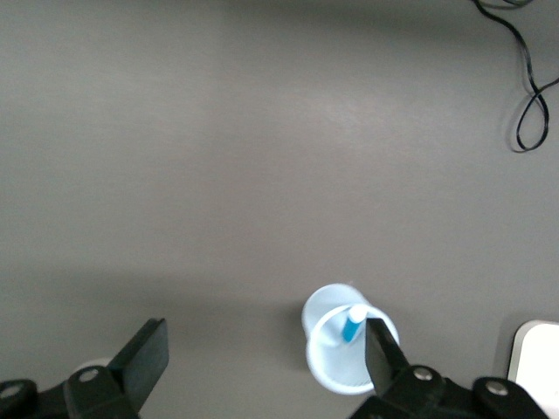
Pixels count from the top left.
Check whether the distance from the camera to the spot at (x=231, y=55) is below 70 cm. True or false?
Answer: True.
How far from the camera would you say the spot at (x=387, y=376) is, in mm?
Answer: I'd say 116 mm.
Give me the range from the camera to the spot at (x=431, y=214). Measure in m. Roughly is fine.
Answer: Roughly 0.42 m from the viewpoint.
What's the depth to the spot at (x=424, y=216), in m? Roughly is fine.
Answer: Looks like 0.42 m.
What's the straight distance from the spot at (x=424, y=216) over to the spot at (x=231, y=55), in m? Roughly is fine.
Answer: It's about 0.31 m.
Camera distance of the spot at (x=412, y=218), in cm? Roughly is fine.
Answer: Looks like 42 cm.
